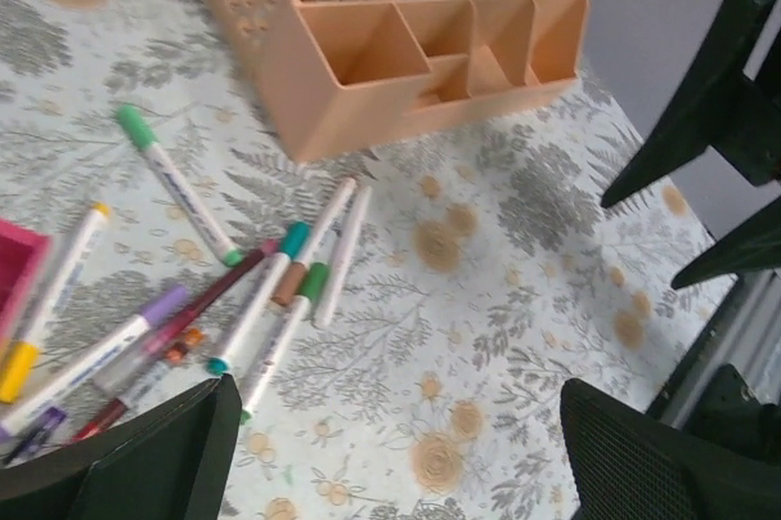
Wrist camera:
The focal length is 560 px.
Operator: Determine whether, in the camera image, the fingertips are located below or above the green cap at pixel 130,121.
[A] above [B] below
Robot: B
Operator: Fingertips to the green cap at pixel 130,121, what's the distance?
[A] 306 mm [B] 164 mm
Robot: A
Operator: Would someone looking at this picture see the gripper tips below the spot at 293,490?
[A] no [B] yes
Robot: A
